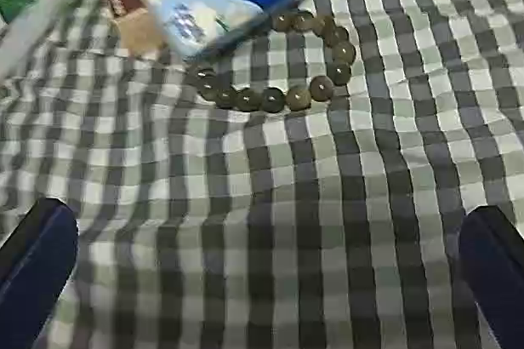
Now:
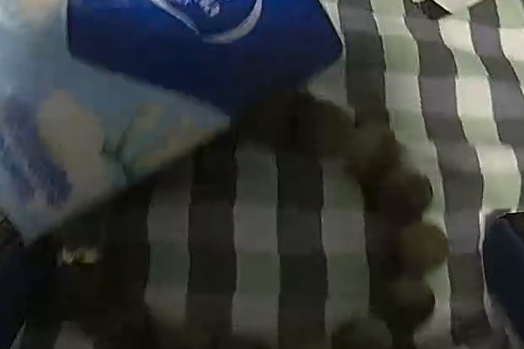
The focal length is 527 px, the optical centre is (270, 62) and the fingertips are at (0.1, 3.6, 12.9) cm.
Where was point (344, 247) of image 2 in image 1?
[314, 60]
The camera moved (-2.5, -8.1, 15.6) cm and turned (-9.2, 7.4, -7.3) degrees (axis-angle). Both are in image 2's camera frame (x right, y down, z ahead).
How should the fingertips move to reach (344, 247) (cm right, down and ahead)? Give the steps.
In image 1: (314, 60)
Lens distortion: small
Corrected for the turn = (314, 60) rotated by (9.2, -7.4, 7.3) degrees = (251, -24)
Parallax in y = -24 - 247 = -271 px
Pixels from centre = -24 - 62 = -86 px
Depth = (focal length × move down - pixels from centre × move ahead) / parallax = (527 × (-8.1) - (-86) × 15.6) / (-271) = (-4268.7 - (-1341.6)) / (-271) = -2927.1 / (-271) = 10.8 cm
Right of the camera ≈ 1.6 cm
Down from the camera ≈ 4.0 cm
From the fingertips = (right, down, depth) - fingertips = (1.6, 4.0, 10.8) - (0.1, 3.6, 12.9) = (1.5, 0.4, -2.1) cm
If I closed now, would that point be between the fingertips? yes
